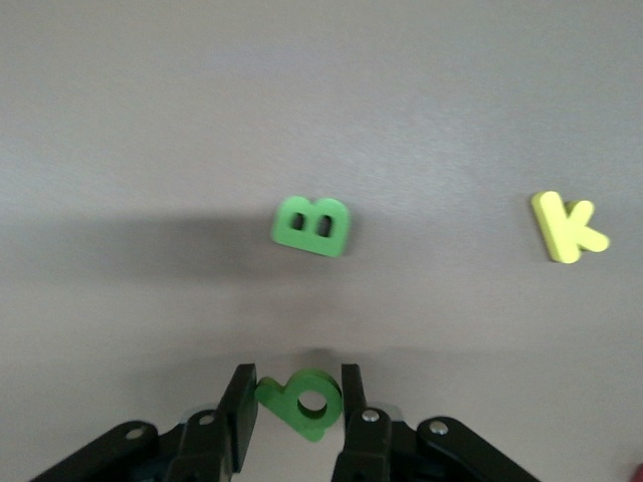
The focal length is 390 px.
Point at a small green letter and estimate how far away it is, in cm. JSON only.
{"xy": [308, 226], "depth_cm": 16.5}
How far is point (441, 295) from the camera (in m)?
0.174
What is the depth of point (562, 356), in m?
0.177
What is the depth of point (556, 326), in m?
0.176
